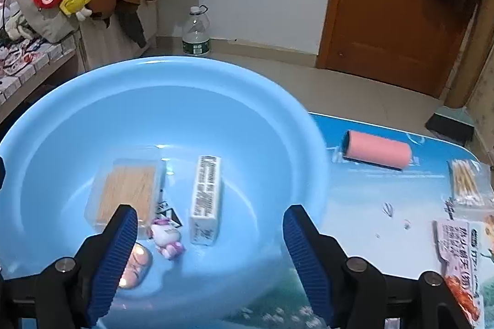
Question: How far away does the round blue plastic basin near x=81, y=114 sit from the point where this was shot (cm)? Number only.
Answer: 26.2

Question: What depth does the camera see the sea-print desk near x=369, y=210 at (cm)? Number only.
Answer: 25.2

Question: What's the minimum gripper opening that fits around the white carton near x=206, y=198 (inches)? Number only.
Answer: 0.9

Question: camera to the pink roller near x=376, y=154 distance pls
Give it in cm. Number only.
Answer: 28.7

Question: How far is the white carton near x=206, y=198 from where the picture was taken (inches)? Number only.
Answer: 8.3

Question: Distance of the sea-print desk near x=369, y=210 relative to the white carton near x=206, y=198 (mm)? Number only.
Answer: 178

